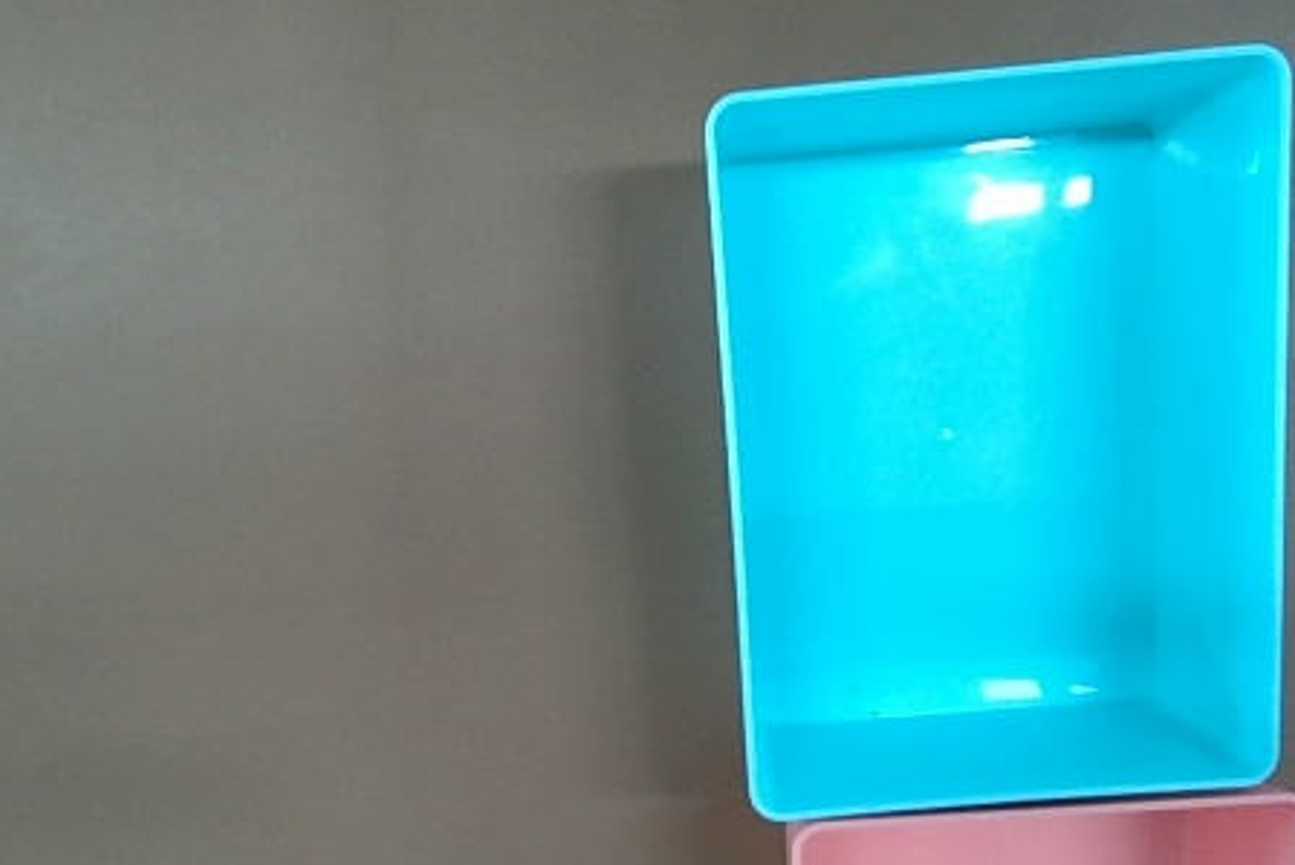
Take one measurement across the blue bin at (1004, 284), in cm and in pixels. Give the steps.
Physical span ≈ 25.1 cm
Edges: (730, 451), (1281, 415)
Span in pixels = sqrt((1281 - 730)^2 + (451 - 415)^2) = 552 px
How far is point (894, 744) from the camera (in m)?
0.575
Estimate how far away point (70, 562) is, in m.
0.607
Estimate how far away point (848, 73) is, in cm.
55.4
